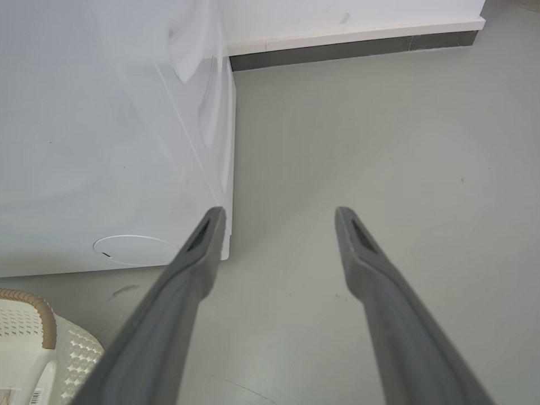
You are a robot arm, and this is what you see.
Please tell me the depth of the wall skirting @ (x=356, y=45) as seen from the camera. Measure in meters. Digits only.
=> 0.748
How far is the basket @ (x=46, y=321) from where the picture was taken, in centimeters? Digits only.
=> 28.3
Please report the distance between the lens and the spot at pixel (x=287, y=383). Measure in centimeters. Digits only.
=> 35.6
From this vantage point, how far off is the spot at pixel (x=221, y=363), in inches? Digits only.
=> 15.0
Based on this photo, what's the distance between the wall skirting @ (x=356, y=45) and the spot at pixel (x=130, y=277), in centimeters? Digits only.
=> 78.2
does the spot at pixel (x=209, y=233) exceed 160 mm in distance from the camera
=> no
